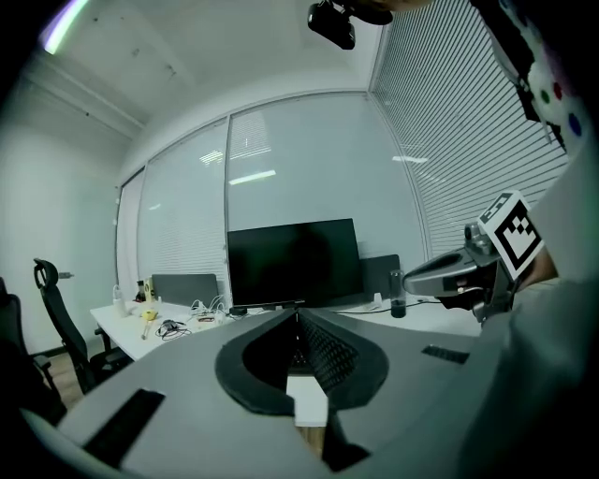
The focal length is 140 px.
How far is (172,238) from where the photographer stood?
0.987 meters

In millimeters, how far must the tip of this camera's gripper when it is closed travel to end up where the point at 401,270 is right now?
594

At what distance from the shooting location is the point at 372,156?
810 millimetres

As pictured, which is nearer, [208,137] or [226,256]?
[226,256]

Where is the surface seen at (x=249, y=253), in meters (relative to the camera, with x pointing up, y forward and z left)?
(-0.066, 0.626, 0.222)

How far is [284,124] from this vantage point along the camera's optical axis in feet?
3.055

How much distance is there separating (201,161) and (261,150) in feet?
1.934

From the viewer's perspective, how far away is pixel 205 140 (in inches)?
41.16

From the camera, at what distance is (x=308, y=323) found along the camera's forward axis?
3.72 inches

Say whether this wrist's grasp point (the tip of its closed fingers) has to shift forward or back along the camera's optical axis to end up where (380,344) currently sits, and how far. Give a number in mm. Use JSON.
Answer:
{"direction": "back", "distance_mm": 61}

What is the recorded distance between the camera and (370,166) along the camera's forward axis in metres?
0.807

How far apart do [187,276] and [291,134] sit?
1.307 m

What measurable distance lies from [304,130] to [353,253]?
0.939m

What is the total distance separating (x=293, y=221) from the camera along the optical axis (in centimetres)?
84.3

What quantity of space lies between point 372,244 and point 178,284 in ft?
4.613

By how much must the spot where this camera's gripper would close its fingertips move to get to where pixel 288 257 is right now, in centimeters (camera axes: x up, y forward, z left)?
(-3.3, 52.2, 4.9)

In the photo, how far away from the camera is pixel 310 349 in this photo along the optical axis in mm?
90

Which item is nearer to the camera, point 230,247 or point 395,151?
point 230,247

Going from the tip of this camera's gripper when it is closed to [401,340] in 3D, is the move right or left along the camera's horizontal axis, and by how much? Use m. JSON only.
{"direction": "right", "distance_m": 0.040}

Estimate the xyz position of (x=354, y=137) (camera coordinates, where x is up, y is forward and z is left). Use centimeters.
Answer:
(72.2, 84.2, -40.3)

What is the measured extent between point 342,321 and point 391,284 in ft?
1.928

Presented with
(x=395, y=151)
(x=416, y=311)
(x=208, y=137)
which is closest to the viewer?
(x=416, y=311)

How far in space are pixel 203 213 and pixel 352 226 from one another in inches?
40.65

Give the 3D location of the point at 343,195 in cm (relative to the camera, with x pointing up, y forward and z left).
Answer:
(26.1, 81.5, -27.4)

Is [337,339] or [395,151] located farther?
[395,151]

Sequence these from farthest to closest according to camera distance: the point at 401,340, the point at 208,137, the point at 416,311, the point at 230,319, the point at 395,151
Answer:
the point at 208,137
the point at 395,151
the point at 230,319
the point at 416,311
the point at 401,340

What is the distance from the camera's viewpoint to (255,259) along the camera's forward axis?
623mm
